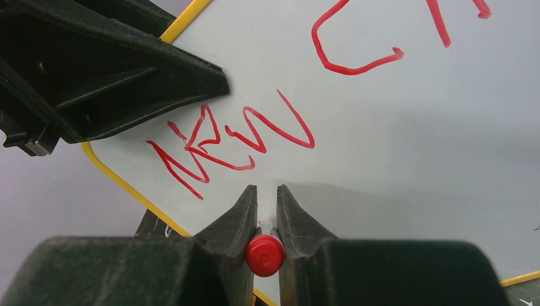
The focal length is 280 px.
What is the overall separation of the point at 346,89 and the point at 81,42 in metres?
0.124

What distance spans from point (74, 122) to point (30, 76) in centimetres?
2.6

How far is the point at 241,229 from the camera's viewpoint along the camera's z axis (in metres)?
0.087

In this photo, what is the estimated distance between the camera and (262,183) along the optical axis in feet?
0.592

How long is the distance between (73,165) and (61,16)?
1.699 feet

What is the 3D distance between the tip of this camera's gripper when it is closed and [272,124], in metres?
0.038

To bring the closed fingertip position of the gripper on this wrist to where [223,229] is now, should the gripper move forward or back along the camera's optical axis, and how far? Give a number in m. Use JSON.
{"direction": "back", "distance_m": 0.063}

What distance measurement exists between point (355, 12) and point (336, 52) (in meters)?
0.019

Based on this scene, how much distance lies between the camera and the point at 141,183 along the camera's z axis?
193mm

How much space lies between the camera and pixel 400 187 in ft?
0.553

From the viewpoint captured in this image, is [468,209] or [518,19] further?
[468,209]

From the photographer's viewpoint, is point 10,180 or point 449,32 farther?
point 10,180

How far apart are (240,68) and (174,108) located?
4.2 cm

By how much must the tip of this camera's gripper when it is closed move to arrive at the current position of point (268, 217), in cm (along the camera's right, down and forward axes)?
(0.0, 2.4, 4.3)

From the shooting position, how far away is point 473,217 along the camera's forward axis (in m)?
0.174

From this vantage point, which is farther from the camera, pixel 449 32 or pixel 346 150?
pixel 346 150

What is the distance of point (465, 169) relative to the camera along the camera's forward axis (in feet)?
0.520

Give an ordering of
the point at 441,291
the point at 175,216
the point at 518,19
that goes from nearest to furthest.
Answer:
the point at 441,291
the point at 518,19
the point at 175,216

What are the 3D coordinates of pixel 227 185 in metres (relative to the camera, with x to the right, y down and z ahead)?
(-0.029, 0.020, 0.185)

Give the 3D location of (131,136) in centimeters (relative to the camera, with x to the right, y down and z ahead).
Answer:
(-8.9, -1.2, 17.5)

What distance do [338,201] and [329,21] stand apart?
0.107m

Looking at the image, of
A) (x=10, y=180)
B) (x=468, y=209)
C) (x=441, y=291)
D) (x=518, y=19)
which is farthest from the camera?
(x=10, y=180)

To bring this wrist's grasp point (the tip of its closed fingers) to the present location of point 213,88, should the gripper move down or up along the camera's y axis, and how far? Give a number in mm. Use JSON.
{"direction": "up", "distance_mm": 54}

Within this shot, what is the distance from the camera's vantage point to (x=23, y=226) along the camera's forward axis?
495mm

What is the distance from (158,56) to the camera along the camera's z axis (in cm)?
13.0

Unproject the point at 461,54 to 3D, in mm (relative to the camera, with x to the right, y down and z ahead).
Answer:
(91, -48, 129)

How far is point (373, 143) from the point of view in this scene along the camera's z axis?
0.157 meters
